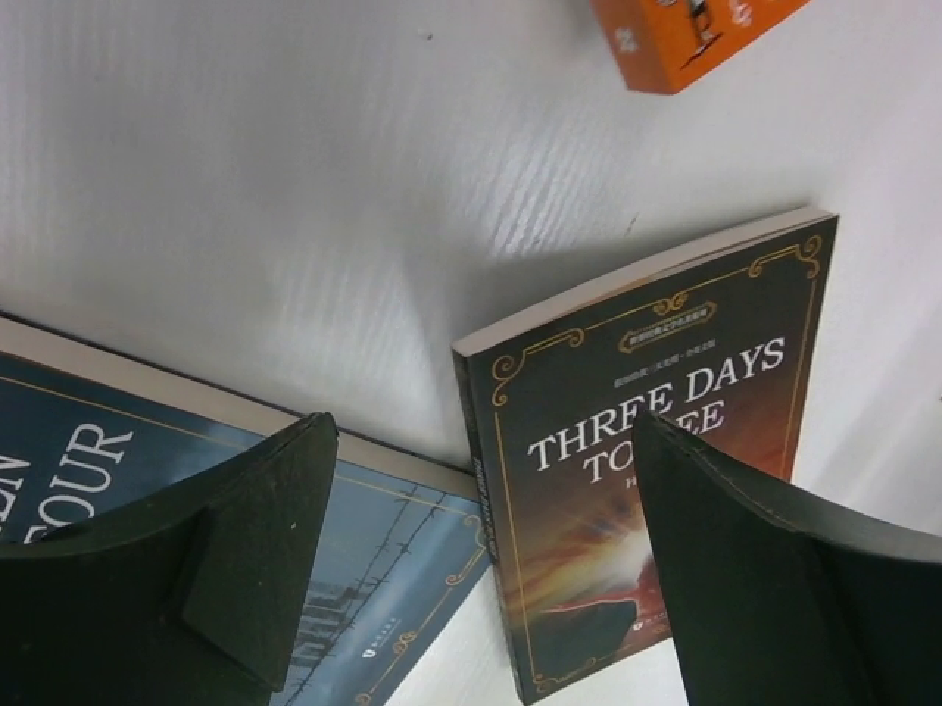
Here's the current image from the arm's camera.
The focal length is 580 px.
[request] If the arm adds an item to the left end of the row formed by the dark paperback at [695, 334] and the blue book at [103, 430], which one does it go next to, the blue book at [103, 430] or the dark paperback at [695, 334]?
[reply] the blue book
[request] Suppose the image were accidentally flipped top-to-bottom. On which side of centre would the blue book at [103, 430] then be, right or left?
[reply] left
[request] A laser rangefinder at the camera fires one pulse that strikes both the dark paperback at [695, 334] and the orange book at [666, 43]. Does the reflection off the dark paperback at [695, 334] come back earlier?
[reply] no
